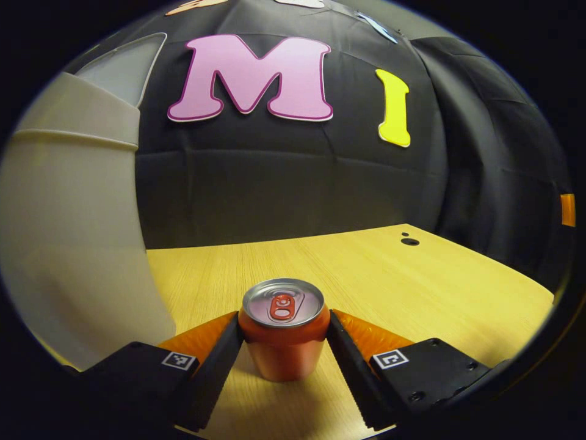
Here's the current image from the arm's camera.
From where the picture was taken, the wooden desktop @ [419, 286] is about 11.1 in away.
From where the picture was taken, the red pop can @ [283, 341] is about 3.6 in away.
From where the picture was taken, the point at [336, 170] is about 17.9 in away.
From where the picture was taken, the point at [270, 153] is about 15.4 in away.
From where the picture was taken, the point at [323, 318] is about 4.3 in away.
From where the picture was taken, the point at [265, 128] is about 14.3 in away.
